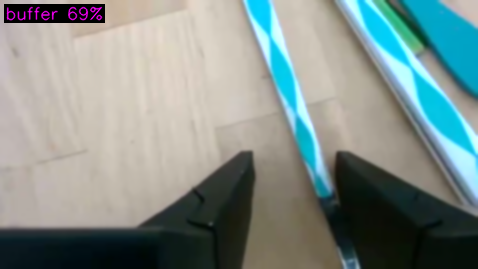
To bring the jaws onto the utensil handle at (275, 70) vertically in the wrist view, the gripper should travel 3.2 cm up.
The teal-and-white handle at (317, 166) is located 1.5 cm from the end effector's fingertips.
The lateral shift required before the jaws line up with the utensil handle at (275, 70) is 0.6 cm to the left.
